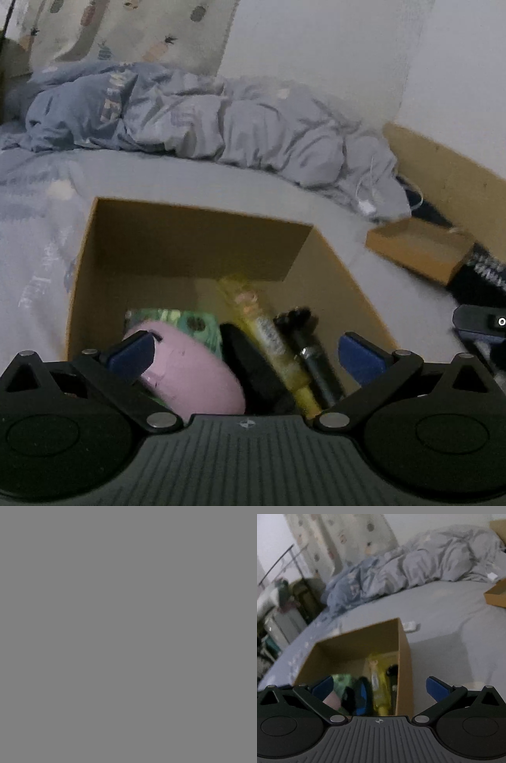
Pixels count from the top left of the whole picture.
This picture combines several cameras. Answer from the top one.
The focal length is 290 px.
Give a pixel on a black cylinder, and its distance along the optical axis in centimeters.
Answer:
[308, 350], 31.5 centimeters

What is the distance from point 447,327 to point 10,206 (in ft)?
2.881

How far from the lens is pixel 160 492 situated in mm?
36

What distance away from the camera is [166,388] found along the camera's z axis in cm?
17.8

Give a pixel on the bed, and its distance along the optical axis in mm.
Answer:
[6, 217], 348 mm

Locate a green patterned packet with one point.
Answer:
(178, 319)

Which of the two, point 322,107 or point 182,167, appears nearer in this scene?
point 182,167

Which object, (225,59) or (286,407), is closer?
(286,407)

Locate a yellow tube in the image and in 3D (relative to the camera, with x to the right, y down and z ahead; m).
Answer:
[263,338], at (0.012, 0.092, 0.304)

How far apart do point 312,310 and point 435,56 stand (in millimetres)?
1591

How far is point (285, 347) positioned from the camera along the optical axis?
302mm

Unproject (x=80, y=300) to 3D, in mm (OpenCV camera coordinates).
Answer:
(-130, 34, 189)

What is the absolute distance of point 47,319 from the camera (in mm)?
244

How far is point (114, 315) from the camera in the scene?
0.286m

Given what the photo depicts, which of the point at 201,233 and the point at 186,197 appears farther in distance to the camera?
the point at 186,197

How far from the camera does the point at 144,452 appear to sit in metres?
0.046

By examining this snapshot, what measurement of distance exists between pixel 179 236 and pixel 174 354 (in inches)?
6.48

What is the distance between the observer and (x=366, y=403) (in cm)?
6.5

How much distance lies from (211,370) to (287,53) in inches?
54.81

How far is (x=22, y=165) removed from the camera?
50.1 cm

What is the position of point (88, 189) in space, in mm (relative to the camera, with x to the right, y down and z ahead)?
(-326, -130, 501)
